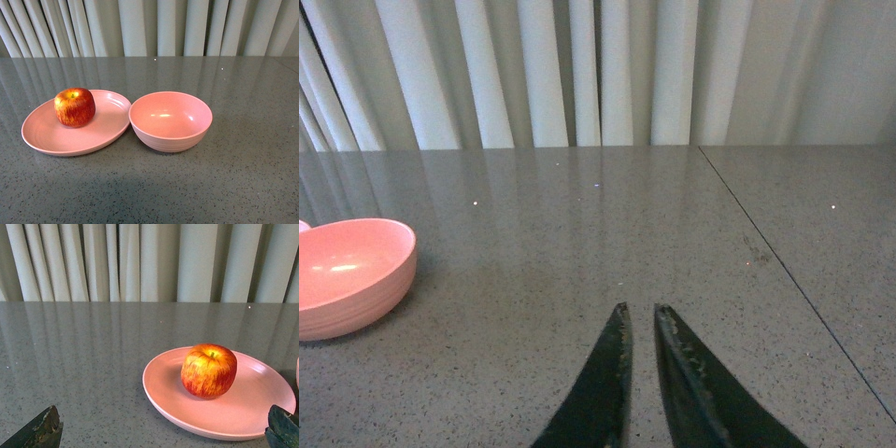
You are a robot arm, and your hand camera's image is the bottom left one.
Edge to edge, how wide is the apple seen at [209, 370]? Roughly is fine.
3 inches.
i need the depth for the apple seen at [209, 370]
Roughly is fine.
12 inches.
